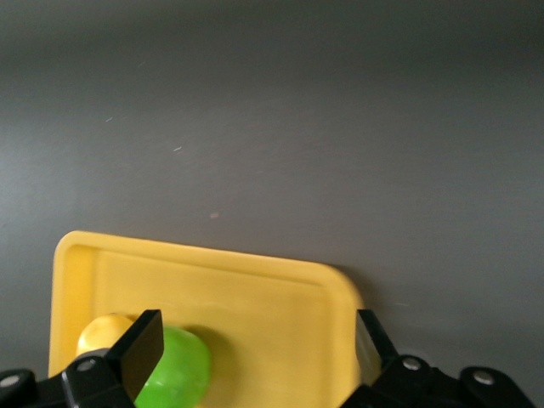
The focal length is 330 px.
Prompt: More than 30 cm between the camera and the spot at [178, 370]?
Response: No.

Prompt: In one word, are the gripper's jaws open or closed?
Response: Open

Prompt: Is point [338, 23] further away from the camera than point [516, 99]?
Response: Yes.

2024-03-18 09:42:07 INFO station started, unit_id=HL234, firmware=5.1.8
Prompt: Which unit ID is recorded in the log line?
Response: HL234

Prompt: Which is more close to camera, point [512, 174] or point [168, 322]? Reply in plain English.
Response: Point [512, 174] is closer.

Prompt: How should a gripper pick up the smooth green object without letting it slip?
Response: Close the jaws gently around its widest part and lift slowly.

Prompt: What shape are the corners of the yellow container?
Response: Its corners are rounded.

